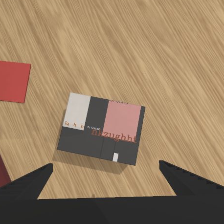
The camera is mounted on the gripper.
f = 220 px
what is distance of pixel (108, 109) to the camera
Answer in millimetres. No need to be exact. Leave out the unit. 297
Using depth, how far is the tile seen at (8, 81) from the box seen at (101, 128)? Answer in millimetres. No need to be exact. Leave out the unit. 194
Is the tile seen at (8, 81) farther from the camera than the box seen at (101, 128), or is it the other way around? tile
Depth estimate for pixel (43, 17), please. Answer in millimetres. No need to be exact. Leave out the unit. 386
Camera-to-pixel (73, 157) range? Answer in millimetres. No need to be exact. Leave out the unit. 348
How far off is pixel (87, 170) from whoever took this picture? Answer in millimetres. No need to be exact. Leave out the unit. 345
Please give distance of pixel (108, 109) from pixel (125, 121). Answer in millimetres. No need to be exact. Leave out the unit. 27
